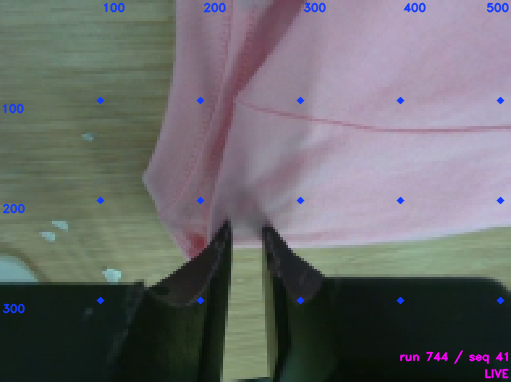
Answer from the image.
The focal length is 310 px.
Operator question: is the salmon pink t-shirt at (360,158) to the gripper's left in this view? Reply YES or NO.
NO

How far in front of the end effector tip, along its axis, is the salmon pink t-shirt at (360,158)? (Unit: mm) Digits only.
13

